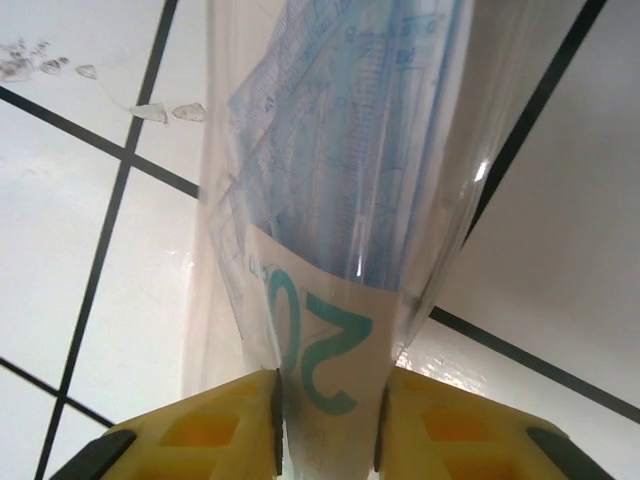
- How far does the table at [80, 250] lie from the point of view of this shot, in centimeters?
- 13.4cm or so.
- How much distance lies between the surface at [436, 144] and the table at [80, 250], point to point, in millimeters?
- Around 120mm, point to point.
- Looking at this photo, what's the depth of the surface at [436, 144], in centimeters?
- The depth is 9.9cm.
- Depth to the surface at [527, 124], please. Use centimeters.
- Looks like 9.6cm.
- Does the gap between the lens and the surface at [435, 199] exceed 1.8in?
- Yes.
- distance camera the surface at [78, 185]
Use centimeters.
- 12.8cm, roughly.
